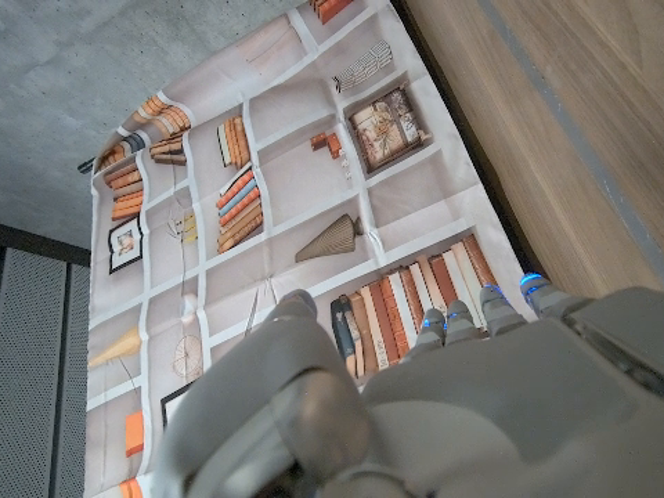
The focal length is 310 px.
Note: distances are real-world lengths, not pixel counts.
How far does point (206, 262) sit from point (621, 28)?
0.667 metres

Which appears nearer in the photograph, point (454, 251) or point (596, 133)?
point (596, 133)

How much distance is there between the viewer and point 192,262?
0.679 metres

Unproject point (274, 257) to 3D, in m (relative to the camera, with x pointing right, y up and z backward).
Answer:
(-0.103, -0.017, -0.595)

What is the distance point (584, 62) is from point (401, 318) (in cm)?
34.0

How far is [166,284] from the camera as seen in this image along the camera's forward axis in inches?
27.02

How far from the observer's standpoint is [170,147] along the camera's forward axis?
81.9 centimetres

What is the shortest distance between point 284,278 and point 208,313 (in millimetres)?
165

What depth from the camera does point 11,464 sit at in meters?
1.067

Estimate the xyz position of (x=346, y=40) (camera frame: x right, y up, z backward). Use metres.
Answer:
(0.038, 0.429, -0.714)

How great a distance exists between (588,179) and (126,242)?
86.6cm

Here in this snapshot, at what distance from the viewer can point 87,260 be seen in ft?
4.963

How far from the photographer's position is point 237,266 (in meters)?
0.627

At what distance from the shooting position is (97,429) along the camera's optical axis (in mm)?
635

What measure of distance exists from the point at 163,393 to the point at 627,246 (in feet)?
2.295

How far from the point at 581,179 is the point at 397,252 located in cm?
27.7

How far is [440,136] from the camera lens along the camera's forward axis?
0.520m

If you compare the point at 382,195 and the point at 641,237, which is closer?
the point at 641,237

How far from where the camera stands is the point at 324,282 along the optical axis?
52.7 centimetres

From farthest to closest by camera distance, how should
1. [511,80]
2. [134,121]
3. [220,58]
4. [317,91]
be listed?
1. [134,121]
2. [220,58]
3. [317,91]
4. [511,80]

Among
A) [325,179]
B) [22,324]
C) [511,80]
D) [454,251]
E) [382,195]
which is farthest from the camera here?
[22,324]

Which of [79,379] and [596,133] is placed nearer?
[596,133]

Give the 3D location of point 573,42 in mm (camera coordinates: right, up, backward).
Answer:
(168, 133, -197)
